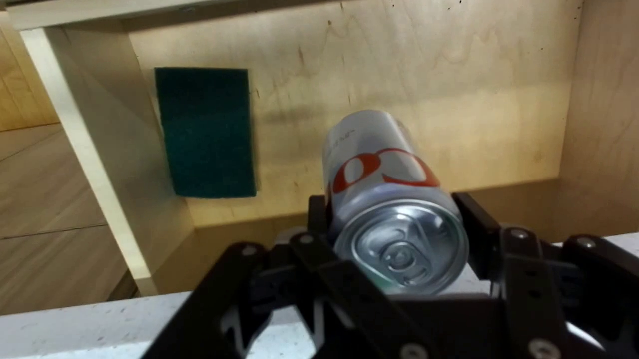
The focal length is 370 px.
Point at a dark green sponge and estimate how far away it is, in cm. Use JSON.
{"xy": [202, 93], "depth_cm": 29.5}
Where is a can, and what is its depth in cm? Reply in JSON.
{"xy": [396, 230], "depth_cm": 14.5}
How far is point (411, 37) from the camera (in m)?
0.287
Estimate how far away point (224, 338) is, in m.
0.087
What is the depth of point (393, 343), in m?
0.073
